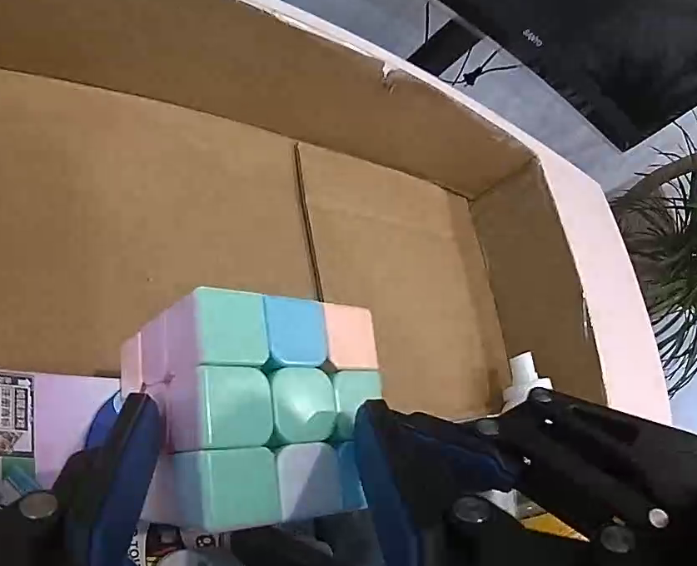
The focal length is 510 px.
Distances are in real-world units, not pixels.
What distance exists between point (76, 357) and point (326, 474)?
0.361 ft

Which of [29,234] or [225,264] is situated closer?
[29,234]

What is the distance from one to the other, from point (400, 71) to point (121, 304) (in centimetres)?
18.7

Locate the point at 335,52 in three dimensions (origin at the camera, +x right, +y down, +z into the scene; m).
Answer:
(-0.003, -0.114, 0.236)

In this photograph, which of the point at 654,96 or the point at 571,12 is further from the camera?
the point at 654,96

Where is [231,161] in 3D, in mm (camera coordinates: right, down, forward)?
(-58, -62, 249)

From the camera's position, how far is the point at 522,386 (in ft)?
1.009

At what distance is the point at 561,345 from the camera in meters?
0.323

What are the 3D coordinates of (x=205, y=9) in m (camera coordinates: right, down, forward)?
(-0.058, -0.119, 0.193)

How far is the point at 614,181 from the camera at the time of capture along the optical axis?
137.1 centimetres

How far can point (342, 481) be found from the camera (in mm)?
112

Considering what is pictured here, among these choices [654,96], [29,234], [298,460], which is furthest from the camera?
[654,96]

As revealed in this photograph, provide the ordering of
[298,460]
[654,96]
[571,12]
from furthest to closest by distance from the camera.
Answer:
1. [654,96]
2. [571,12]
3. [298,460]

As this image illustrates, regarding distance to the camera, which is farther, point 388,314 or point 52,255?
point 388,314

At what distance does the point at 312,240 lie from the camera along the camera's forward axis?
265mm

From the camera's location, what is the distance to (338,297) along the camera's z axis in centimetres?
26.2

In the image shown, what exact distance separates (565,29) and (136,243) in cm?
81.3

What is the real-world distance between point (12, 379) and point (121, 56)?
0.158 metres

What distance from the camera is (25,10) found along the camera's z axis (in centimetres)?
16.0

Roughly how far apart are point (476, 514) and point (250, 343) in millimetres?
61

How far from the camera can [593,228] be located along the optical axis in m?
0.654

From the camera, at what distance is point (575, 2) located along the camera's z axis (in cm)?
68.0

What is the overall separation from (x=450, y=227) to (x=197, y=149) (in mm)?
192
